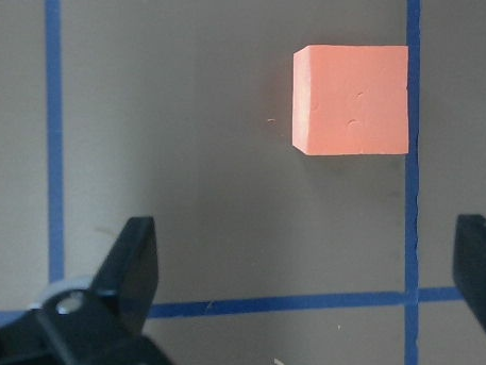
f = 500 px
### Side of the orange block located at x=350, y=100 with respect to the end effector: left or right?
right

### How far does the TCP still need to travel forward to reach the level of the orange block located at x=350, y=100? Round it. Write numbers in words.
thirteen centimetres

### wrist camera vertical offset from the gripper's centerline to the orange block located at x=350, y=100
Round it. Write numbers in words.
two centimetres up

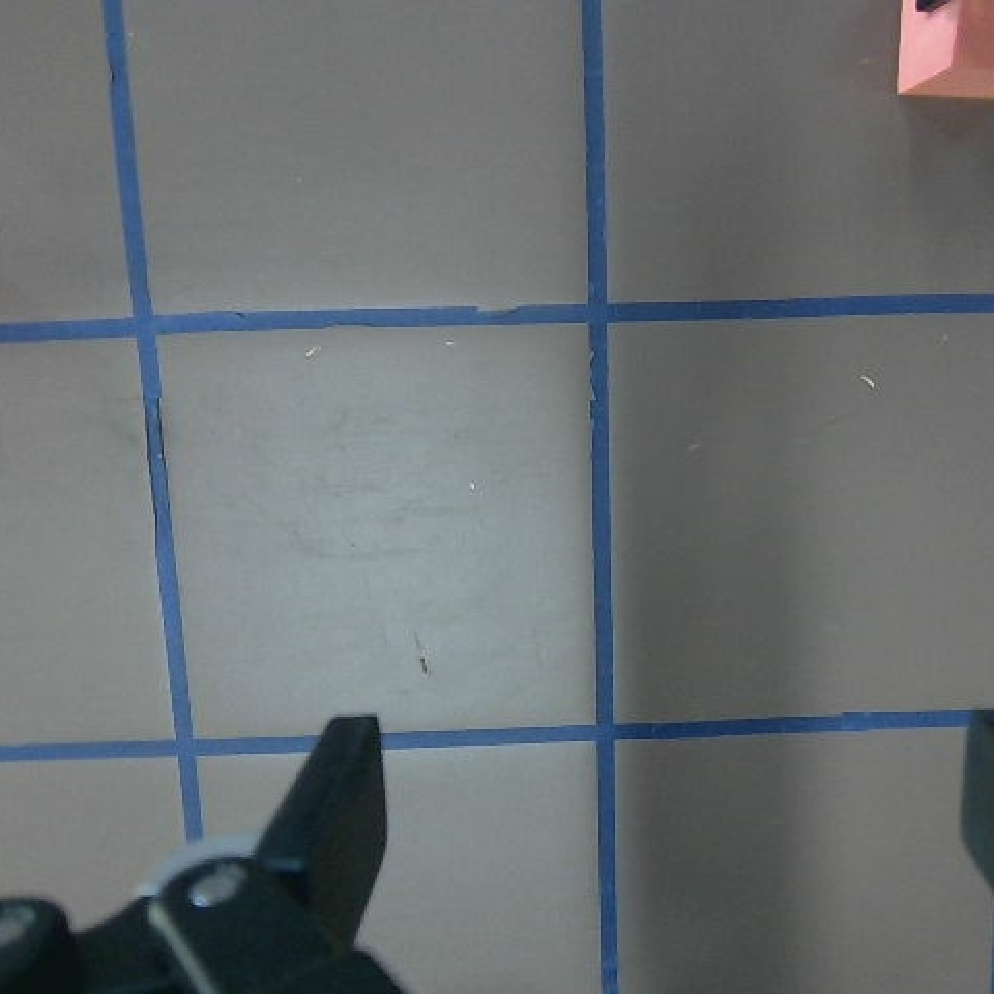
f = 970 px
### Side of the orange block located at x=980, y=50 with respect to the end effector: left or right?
right

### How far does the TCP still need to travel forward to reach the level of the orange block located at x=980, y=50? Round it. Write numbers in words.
thirty-three centimetres

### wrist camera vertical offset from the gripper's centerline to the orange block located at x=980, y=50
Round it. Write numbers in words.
eighteen centimetres up

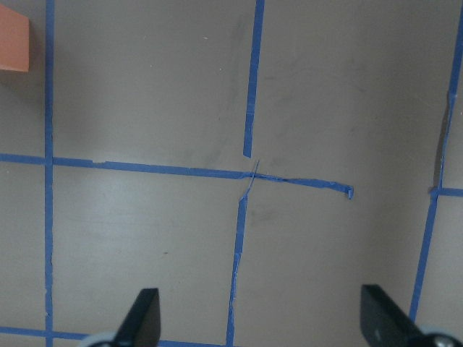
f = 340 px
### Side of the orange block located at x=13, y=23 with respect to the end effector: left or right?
left

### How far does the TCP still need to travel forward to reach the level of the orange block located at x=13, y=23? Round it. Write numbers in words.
twenty-three centimetres

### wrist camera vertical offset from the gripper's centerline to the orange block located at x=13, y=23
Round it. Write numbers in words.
twenty centimetres up

